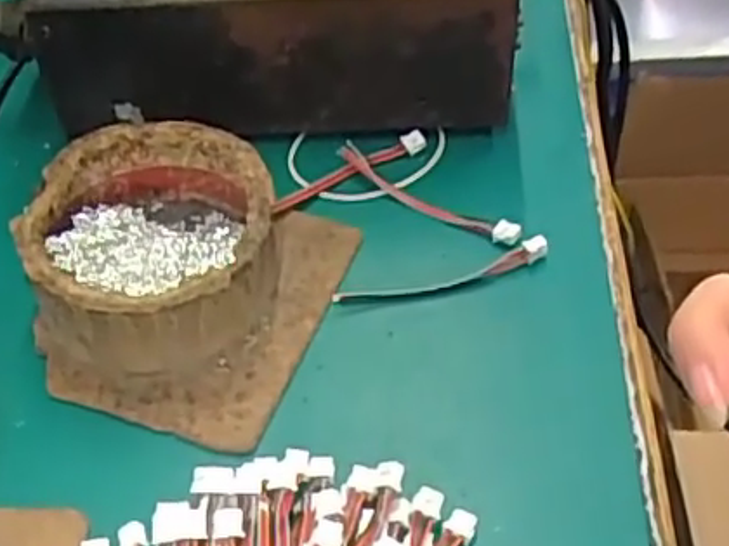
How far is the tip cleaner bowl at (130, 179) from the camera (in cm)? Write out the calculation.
Edges: (10, 225), (271, 223)
Actual span ≈ 8.9 cm
Span in the image = √((271 − 10)² + (225 − 223)²) = 261 px
Focal length ≈ 990 px
Distance from the camera = focal length × actual span / span in the image = 990 × 8.9 / 261 = 33.8 cm
